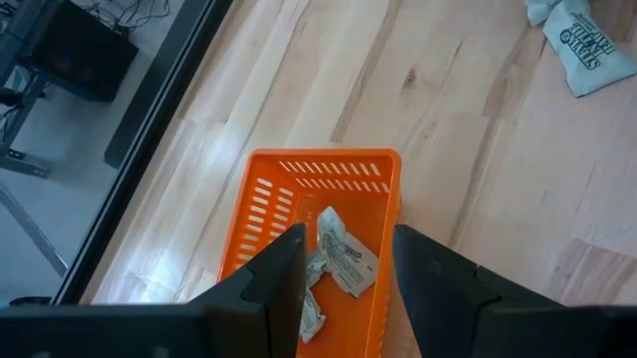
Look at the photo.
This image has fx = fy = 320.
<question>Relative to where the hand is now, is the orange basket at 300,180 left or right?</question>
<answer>left</answer>
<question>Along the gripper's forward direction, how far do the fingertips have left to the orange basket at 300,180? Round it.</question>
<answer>14 cm</answer>
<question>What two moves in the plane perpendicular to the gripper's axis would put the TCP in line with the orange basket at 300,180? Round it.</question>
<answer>left 3 cm, down 3 cm</answer>
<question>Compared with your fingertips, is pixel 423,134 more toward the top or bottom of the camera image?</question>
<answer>top</answer>
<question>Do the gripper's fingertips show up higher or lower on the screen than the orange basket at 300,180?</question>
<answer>lower</answer>
